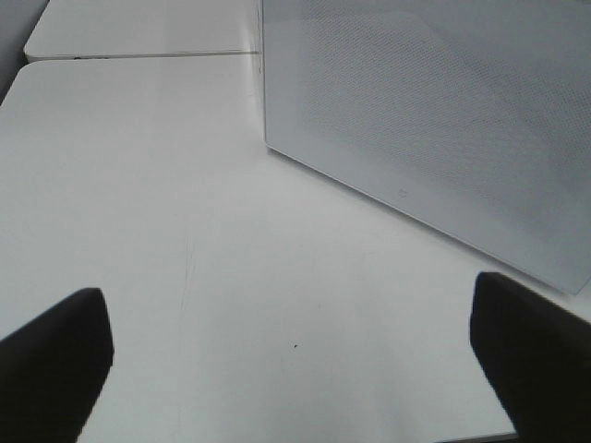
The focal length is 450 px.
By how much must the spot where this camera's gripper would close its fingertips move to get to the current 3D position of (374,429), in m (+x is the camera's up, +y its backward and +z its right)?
(-0.137, -0.219, 0.060)

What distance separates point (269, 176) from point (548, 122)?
293 mm

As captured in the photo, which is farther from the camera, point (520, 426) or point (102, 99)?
point (102, 99)

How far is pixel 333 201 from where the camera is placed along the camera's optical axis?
494 millimetres

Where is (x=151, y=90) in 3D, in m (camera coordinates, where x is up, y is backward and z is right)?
(0.152, -0.631, -0.195)

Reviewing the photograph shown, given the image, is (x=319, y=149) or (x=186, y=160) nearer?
(x=319, y=149)

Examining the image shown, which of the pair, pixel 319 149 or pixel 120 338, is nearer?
pixel 120 338

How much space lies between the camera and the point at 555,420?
3.50 inches

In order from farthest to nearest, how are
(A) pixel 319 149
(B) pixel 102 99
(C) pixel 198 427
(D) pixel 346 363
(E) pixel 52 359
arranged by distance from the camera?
(B) pixel 102 99 > (A) pixel 319 149 > (D) pixel 346 363 > (C) pixel 198 427 > (E) pixel 52 359

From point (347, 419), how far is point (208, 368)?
0.12 m

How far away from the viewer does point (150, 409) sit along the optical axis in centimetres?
34.6

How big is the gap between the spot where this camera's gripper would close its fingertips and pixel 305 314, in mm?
290

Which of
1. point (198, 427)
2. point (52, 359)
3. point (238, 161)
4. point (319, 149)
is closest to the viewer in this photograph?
point (52, 359)

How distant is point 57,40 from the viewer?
719 mm

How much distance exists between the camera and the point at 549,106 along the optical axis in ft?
0.98

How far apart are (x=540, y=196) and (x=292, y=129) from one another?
239 millimetres

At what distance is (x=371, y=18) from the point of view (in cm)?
31.8

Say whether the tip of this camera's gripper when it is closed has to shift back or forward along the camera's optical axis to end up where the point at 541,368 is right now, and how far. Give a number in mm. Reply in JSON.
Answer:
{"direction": "back", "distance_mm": 28}

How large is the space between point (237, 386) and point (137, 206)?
226mm

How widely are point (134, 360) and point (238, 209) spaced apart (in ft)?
0.59

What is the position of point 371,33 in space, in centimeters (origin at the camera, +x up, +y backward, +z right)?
(11.9, -32.5, 5.5)

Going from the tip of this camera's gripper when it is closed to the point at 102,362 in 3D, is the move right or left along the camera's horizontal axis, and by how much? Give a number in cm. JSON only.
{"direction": "left", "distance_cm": 4.8}

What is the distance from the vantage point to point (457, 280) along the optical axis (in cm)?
43.0

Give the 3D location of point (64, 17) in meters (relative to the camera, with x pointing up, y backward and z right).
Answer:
(0.307, -0.769, -0.384)

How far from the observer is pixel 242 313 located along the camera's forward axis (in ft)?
1.32

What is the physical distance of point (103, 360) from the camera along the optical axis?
0.381 ft

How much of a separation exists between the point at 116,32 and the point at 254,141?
0.35 meters
